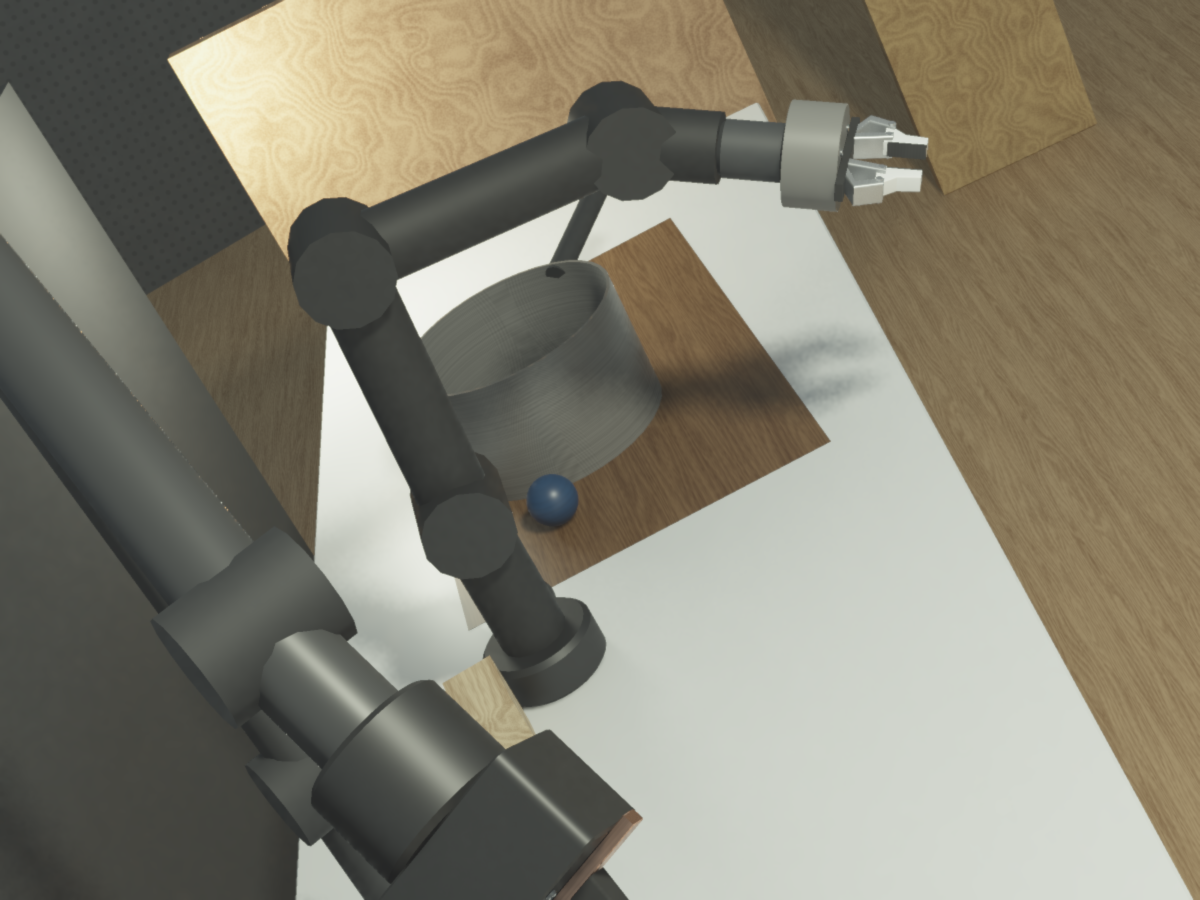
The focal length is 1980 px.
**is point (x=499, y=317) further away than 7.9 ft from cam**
Nope

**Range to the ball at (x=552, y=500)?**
5.2 ft

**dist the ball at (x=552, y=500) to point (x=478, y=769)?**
2.7 ft

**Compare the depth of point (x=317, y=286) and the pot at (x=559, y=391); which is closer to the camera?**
Point (x=317, y=286)

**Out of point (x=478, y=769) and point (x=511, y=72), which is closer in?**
Point (x=478, y=769)

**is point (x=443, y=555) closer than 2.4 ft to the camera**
Nope

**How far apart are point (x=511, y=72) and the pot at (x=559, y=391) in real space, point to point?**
2.1 ft

